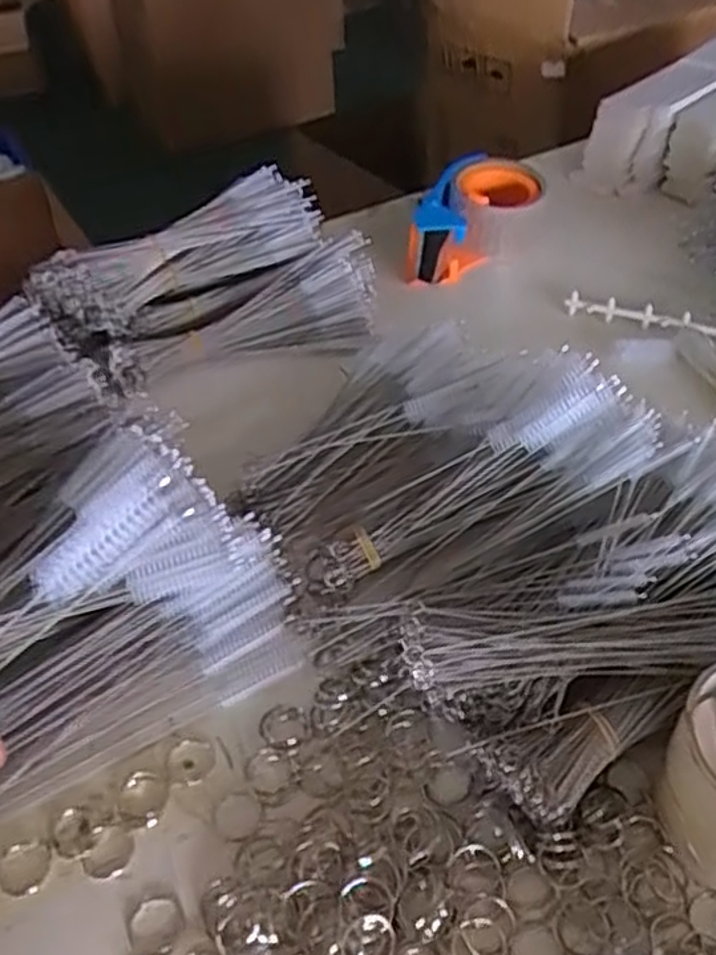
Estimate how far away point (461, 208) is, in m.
0.752
